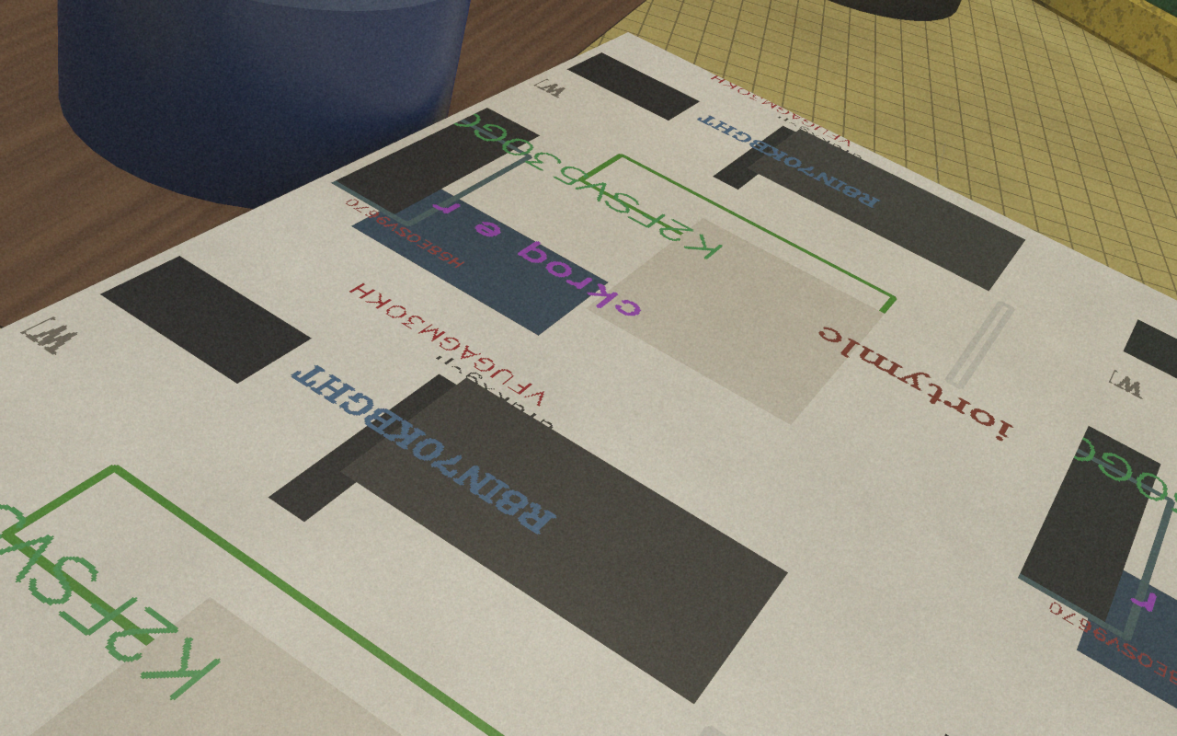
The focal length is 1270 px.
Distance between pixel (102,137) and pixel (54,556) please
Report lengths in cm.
11.2 cm
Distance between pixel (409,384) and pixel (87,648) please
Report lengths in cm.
6.0 cm
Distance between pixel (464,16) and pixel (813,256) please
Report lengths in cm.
8.0 cm
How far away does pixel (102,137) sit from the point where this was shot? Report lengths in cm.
23.1 cm
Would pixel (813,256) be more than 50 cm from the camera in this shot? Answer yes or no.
no
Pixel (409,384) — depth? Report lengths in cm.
18.1 cm
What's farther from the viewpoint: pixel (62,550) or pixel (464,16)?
pixel (464,16)
